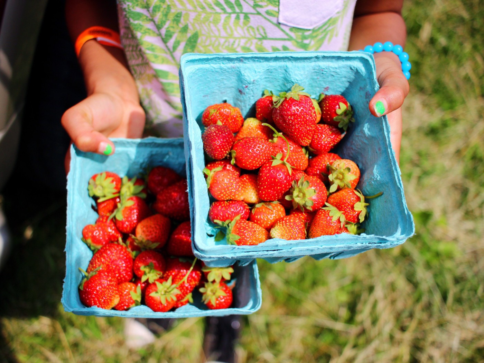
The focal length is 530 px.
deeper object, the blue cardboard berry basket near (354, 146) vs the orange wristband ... orange wristband
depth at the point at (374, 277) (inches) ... 22
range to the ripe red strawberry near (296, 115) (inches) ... 13
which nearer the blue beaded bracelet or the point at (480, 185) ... blue beaded bracelet
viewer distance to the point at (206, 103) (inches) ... 14
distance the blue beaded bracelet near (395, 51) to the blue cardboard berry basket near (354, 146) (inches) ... 4
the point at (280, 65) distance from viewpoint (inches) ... 13
